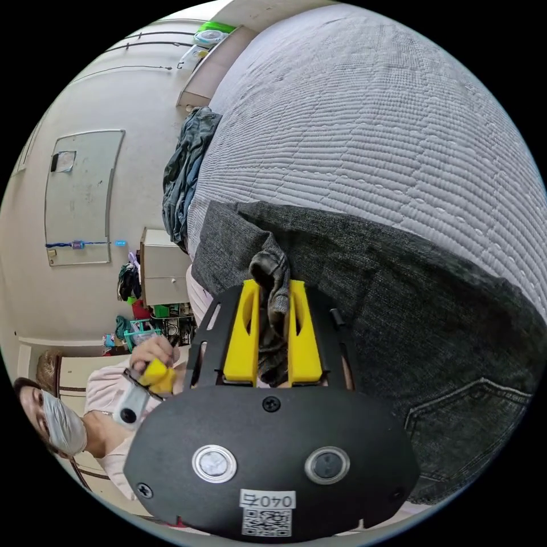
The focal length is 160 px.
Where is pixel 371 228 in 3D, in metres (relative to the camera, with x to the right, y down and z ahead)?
(0.069, -0.035, 0.098)

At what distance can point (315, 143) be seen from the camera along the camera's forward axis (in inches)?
6.14

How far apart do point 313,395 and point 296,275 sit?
0.123 metres

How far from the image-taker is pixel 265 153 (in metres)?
0.226

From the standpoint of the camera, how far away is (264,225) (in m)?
0.182

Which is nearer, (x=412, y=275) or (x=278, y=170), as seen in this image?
(x=412, y=275)

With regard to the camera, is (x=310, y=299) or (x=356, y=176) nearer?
(x=310, y=299)

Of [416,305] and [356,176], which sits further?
[356,176]

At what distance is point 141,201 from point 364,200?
185.5cm

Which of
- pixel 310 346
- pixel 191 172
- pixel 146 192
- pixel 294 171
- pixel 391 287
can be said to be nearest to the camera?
pixel 310 346

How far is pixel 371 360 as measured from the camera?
0.344 feet

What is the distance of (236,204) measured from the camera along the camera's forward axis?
235mm

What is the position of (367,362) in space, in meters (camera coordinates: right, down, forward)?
(0.078, 0.069, 0.108)

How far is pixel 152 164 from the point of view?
1.015 metres

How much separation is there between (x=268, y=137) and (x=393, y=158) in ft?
0.743

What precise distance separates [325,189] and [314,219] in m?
0.051

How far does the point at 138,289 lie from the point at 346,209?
72.17 inches

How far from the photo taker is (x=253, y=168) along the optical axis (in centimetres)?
25.1

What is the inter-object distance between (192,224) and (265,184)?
426mm

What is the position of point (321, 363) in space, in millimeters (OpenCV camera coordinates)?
(21, 37, 62)

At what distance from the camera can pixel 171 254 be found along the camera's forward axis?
3.935 ft

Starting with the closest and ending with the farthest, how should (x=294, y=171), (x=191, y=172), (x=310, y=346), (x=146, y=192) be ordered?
(x=310, y=346), (x=294, y=171), (x=191, y=172), (x=146, y=192)

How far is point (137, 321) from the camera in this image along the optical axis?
165.9 cm
